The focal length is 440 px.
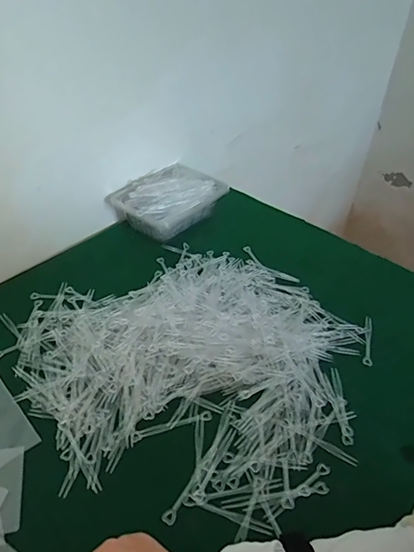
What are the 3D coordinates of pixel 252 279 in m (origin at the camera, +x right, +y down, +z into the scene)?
(0.067, 0.005, 0.655)

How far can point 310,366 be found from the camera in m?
0.54

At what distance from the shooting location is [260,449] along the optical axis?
18.25 inches

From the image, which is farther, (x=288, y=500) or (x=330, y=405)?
(x=330, y=405)

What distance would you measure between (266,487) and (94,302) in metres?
0.33

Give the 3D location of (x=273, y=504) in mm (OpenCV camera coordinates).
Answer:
(64, 218, 422)

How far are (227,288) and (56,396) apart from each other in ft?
0.87

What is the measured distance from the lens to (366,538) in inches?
14.27

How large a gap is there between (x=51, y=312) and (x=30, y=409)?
14.5cm

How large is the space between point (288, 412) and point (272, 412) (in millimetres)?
17

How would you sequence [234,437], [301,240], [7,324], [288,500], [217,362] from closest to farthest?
[288,500] < [234,437] < [217,362] < [7,324] < [301,240]

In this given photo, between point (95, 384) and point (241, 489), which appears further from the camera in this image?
point (95, 384)

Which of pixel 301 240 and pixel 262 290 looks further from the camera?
pixel 301 240

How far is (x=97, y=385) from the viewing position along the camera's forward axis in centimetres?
51.1

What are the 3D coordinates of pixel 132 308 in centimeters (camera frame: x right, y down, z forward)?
(-10.1, 4.4, 59.8)

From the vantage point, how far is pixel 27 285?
657 mm

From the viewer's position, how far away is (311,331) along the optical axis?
0.59m

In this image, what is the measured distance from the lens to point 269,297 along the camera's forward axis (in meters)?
0.63

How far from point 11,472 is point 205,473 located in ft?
0.63

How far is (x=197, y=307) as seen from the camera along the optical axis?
1.940 ft

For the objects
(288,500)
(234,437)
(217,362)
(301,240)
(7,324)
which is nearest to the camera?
(288,500)

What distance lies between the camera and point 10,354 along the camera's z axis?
0.55 m

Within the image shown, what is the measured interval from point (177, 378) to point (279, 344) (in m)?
0.13
